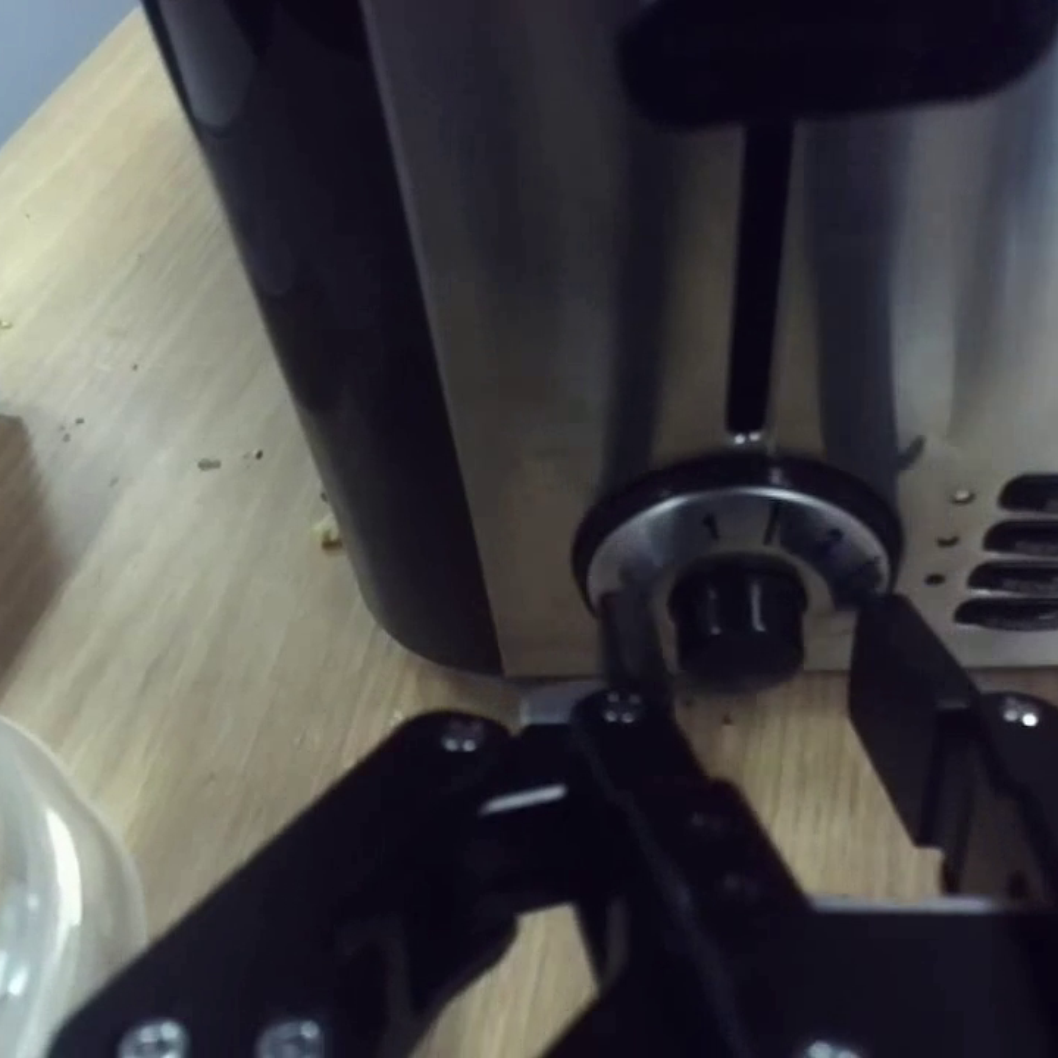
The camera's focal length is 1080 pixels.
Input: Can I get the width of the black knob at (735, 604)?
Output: approx. 1.9 centimeters
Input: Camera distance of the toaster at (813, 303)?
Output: approx. 12.7 centimeters
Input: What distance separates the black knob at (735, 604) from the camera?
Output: approx. 15.5 centimeters
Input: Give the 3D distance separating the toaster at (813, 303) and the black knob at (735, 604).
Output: approx. 4.7 centimeters
